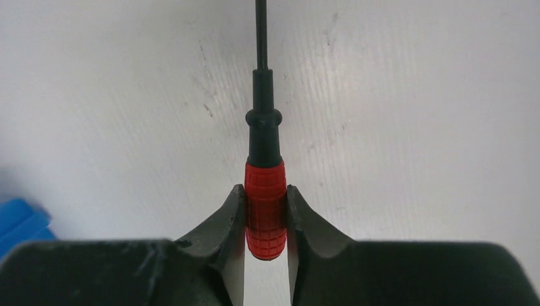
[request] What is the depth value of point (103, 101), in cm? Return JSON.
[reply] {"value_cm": 20.7}
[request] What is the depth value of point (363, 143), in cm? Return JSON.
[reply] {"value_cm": 22.2}
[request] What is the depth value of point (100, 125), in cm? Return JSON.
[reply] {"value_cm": 21.5}
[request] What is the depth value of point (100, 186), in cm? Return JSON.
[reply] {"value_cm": 23.8}
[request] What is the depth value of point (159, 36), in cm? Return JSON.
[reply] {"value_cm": 18.9}
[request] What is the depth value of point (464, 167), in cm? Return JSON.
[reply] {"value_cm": 23.1}
